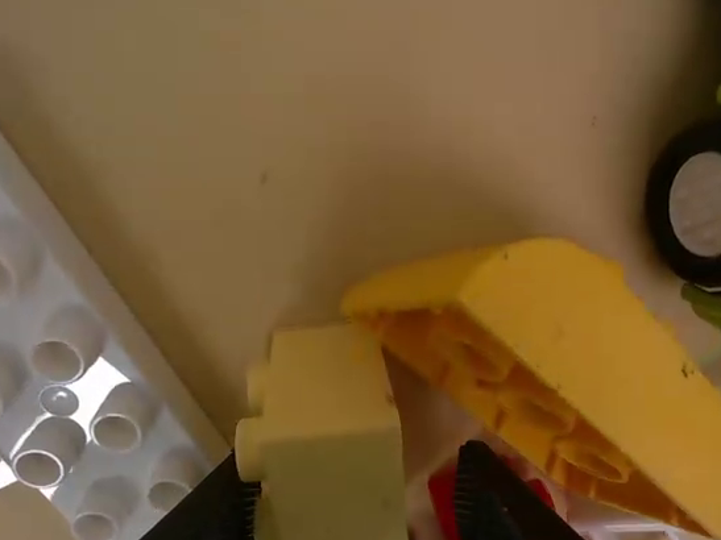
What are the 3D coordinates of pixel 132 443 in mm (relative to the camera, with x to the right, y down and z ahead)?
(-43, 32, 95)

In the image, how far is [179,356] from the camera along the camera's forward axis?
0.101 m

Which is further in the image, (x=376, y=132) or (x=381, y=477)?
(x=376, y=132)

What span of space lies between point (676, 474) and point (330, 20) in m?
0.090

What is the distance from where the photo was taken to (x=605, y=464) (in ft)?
0.290

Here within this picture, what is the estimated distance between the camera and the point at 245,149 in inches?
3.49

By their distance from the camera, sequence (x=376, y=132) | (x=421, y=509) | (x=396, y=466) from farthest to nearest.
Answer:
1. (x=421, y=509)
2. (x=376, y=132)
3. (x=396, y=466)

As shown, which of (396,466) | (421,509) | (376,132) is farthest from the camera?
(421,509)

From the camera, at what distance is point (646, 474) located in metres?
0.076

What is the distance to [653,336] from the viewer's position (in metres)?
0.079

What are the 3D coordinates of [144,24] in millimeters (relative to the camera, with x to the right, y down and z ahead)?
(-34, -38, 81)

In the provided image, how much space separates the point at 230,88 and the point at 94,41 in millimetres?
22

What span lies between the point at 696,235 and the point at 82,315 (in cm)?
10.6

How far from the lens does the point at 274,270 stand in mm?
97

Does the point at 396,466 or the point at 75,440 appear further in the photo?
the point at 75,440

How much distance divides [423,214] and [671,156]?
0.045 meters

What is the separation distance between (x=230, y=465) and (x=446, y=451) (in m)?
0.053

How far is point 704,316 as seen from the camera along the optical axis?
0.306 ft

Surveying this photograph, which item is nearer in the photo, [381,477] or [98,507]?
[381,477]

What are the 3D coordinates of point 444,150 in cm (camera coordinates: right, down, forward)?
(1.5, -2.1, 9.1)

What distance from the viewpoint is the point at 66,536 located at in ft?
0.375

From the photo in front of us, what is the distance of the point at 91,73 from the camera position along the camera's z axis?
82 millimetres

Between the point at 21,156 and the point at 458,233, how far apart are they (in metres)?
0.077
